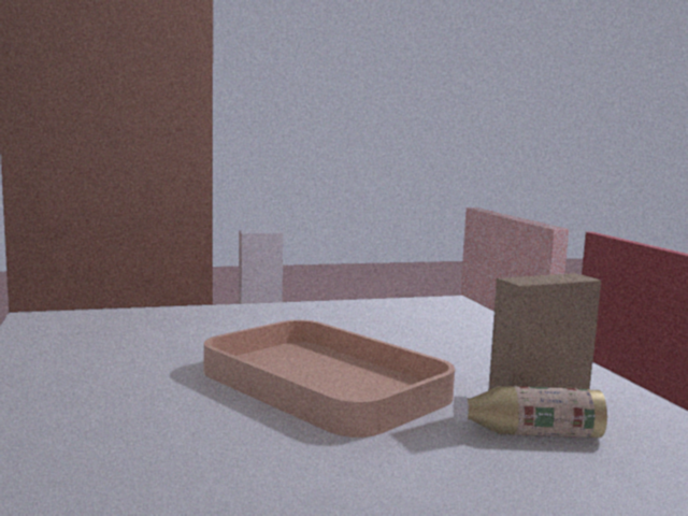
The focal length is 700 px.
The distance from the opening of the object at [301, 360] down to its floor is 36 millimeters.
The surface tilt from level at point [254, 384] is 90 deg.
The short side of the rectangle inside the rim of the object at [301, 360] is 204 millimeters.
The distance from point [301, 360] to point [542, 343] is 368 millimeters.
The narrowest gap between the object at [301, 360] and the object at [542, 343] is 46 millimeters.
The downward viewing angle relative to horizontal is 10 deg.
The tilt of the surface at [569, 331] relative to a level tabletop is 90 deg.
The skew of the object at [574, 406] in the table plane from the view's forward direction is 90 deg.
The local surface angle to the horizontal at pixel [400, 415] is 90 deg.
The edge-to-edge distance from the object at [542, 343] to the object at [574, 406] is 7 millimeters.
